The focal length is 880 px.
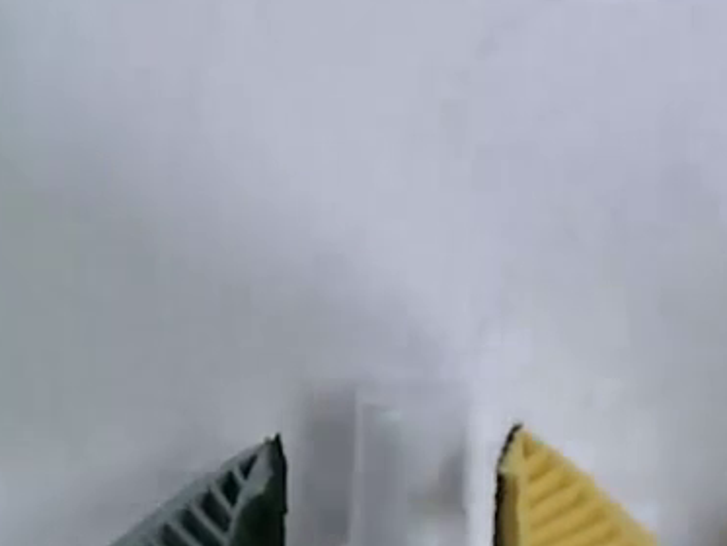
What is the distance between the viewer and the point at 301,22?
0.130 m

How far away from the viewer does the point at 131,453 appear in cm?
13.4

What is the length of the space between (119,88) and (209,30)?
0.051ft

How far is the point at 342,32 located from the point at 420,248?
3.4 cm

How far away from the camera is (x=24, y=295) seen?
130 millimetres

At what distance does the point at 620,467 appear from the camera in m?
0.141

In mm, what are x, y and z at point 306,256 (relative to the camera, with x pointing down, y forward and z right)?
(-2, 133, -9)

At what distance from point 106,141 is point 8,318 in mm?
30

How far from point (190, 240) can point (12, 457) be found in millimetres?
43

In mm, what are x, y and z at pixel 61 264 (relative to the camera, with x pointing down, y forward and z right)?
(-1, 129, -45)

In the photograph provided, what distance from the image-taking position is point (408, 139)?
0.433 ft

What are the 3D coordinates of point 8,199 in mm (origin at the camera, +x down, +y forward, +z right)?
(-11, 128, -52)

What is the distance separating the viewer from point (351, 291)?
0.438 feet

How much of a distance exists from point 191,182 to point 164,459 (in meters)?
0.043

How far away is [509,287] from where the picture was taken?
13.6 centimetres

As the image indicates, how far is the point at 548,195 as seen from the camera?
135 millimetres

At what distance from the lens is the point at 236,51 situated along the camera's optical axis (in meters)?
0.129

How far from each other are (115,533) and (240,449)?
2.5 cm
